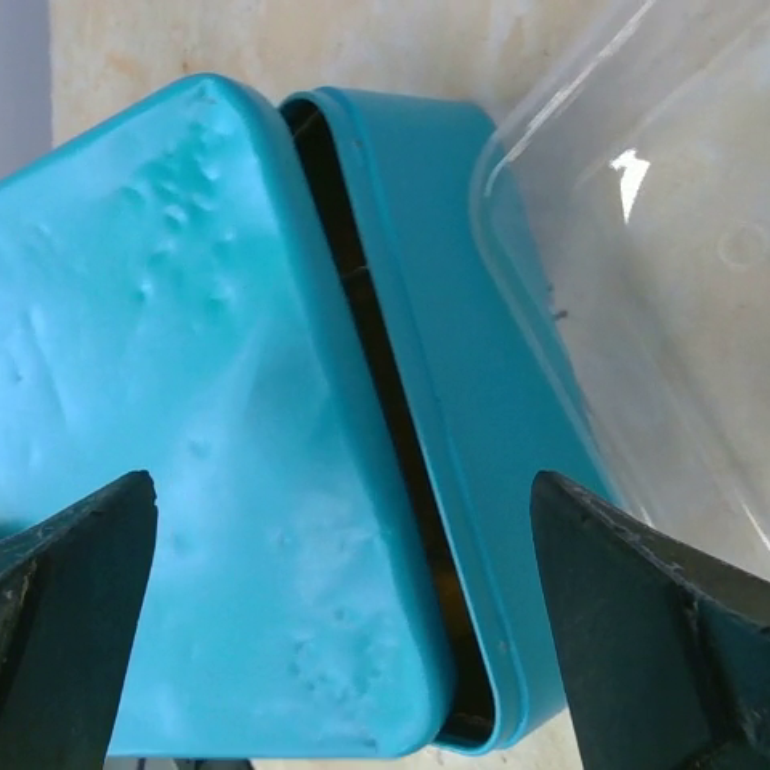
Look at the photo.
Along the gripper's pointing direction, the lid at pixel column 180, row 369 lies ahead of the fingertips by 4.1cm.
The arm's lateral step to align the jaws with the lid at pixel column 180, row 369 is 4.4cm left.
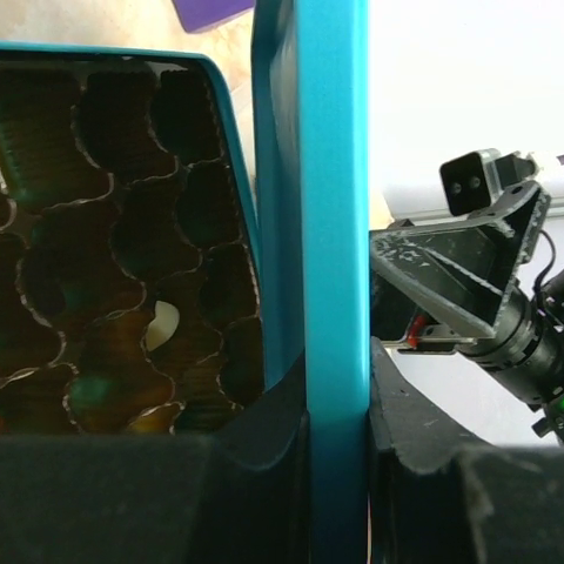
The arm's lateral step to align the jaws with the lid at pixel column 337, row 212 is 0.1cm left.
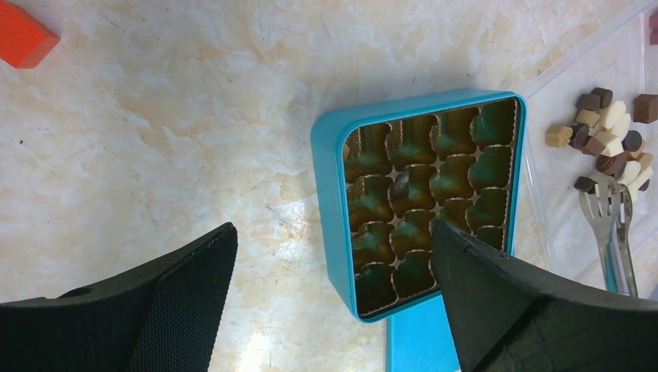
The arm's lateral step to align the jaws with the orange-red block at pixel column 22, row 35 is 17.6cm left.
